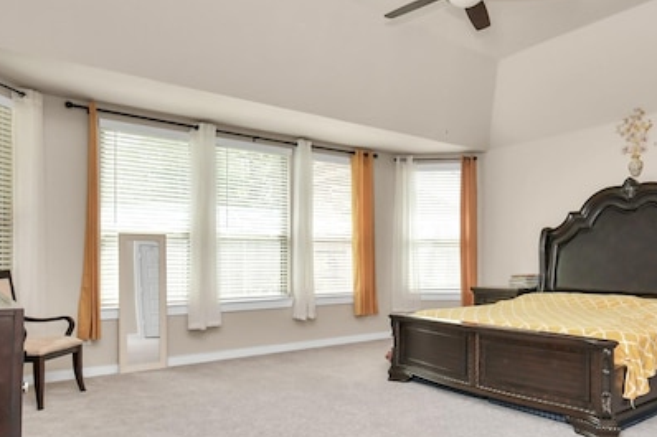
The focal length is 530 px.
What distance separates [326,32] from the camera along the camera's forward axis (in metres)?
4.66

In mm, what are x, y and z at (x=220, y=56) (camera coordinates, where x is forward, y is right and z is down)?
(4452, -840, -1275)

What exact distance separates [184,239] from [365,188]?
2.25 metres

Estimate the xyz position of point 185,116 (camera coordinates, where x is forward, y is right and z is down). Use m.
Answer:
(5.57, -1.40, -1.00)

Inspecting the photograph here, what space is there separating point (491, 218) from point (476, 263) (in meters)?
0.63

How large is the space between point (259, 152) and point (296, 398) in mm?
3013

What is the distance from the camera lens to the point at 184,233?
555cm

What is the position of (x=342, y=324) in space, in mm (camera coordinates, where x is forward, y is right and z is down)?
(6498, 187, 1315)

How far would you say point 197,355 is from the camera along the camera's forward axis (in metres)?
5.50

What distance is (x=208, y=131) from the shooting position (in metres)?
5.59

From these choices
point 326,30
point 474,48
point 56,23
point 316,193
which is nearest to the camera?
point 56,23

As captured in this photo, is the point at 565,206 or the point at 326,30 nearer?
the point at 326,30

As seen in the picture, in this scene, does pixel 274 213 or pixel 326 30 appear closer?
pixel 326 30

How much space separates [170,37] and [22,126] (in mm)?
1533

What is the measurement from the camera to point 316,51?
15.6 ft

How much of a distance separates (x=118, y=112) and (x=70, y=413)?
2.77 metres

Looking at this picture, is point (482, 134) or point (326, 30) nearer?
point (326, 30)

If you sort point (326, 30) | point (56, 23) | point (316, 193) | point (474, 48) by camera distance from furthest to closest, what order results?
point (316, 193) → point (474, 48) → point (326, 30) → point (56, 23)

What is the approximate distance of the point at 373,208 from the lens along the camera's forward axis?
22.1 feet

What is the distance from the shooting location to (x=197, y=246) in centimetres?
548

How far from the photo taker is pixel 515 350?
3454 millimetres

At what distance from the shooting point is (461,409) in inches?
139

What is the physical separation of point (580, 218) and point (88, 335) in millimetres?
4976
